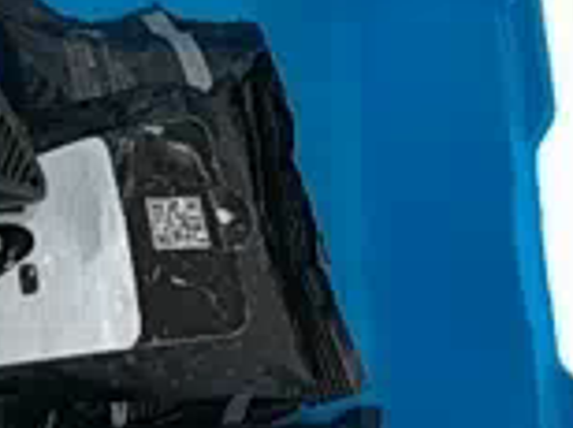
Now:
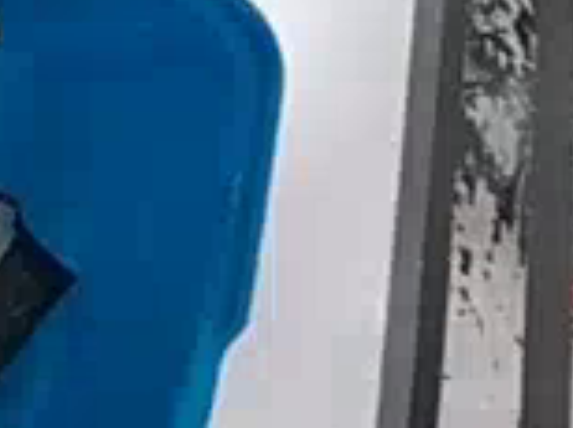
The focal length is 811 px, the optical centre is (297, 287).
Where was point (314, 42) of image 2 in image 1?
out of view
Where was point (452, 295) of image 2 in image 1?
out of view
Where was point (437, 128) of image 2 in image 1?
out of view
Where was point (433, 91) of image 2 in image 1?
out of view
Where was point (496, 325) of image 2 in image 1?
out of view
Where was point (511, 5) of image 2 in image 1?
out of view
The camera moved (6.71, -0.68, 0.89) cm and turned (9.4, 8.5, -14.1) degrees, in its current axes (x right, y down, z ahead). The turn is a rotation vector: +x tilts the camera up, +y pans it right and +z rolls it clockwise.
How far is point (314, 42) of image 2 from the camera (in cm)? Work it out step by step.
In image 1: out of view, so can't triangulate
Estimated depth ~ 44.3 cm
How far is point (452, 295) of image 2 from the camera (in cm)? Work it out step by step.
In image 1: out of view, so can't triangulate
Estimated depth ~ 197.6 cm
